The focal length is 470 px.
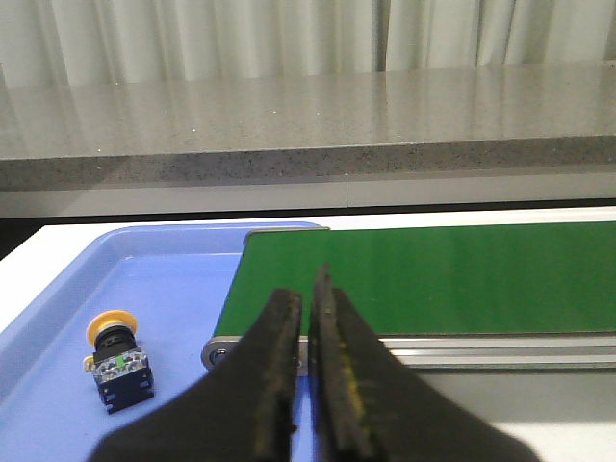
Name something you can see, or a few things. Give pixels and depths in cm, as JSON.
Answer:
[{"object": "green conveyor belt", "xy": [433, 274], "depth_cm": 35.8}, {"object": "blue tray", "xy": [184, 279], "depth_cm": 49.8}, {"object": "button", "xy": [114, 357], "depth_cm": 34.7}]

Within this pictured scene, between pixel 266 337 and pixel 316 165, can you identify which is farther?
pixel 316 165

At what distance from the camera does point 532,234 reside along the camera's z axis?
1.328ft

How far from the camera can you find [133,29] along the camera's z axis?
3.566 ft

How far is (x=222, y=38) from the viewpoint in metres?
1.130

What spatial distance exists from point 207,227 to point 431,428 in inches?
19.55

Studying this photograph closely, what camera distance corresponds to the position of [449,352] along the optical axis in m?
0.295

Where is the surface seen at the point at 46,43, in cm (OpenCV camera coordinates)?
(-62.5, -39.5, 113.4)

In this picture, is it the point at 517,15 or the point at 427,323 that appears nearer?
the point at 427,323

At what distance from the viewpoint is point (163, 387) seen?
0.358 m

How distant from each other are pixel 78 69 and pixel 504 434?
4.234ft

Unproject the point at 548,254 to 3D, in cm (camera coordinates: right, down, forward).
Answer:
(18.8, 3.5, 37.4)

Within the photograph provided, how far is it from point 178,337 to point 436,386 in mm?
217

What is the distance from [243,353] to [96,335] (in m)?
0.343

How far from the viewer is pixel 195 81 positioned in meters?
1.145

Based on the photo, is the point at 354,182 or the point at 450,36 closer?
the point at 354,182

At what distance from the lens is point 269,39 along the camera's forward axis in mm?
1131

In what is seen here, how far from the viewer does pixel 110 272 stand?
0.516 m
